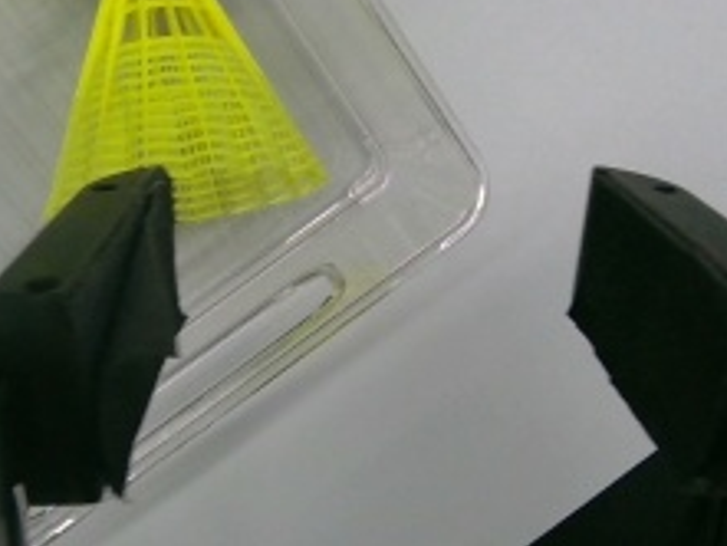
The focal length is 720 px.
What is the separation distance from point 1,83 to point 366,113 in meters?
0.099

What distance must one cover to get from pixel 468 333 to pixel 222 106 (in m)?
0.118

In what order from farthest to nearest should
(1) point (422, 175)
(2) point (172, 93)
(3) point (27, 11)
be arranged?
(1) point (422, 175) → (3) point (27, 11) → (2) point (172, 93)

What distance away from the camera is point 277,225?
0.208 m

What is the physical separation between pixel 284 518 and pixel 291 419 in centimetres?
3.5

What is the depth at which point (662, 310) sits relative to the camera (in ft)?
0.300

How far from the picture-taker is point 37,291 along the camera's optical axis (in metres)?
0.076

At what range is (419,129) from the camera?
8.31 inches

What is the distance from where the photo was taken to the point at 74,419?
7.9 cm

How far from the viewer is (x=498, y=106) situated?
8.46 inches

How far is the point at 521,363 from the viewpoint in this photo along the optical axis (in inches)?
9.32

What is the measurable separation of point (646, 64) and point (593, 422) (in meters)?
0.120

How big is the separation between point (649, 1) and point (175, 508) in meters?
0.213

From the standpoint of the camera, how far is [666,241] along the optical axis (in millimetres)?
90

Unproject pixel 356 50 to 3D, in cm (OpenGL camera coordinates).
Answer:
(-0.2, 6.3, -20.2)

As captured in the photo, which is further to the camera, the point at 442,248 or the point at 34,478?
the point at 442,248

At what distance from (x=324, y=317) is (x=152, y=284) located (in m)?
0.119

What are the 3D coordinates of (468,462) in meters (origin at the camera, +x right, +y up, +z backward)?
(0.035, -0.063, -0.241)

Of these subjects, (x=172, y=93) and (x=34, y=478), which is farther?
(x=172, y=93)

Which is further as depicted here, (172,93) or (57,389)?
(172,93)

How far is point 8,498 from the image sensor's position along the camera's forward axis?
6.2 cm

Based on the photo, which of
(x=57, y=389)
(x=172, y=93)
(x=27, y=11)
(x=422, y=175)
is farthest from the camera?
(x=422, y=175)

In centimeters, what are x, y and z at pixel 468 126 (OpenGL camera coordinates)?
(3.1, 4.4, -21.4)
